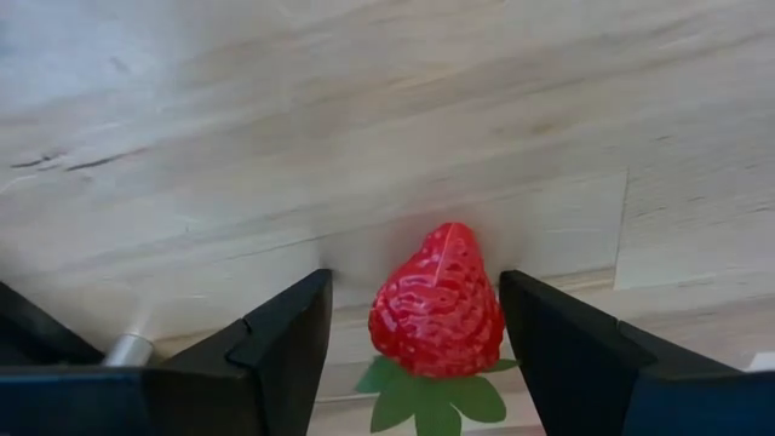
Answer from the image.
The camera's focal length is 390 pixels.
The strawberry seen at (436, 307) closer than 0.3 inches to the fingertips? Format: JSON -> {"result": false}
